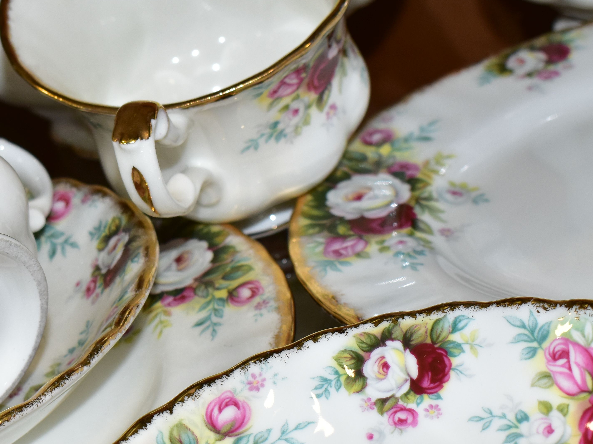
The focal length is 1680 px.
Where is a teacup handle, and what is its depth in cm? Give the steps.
Pixel: (146, 163)
Edge pixels: (130, 102), (176, 215)
Apparent size = √((176 − 130)² + (215 − 102)²) = 122 px
Physical size ≈ 2.7 cm
Depth = focal length × physical size / apparent size = 1680 × 2.7 / 122 = 37.2 cm
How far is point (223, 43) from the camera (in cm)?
47.3
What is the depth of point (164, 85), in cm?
46.6
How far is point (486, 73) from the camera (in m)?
0.45
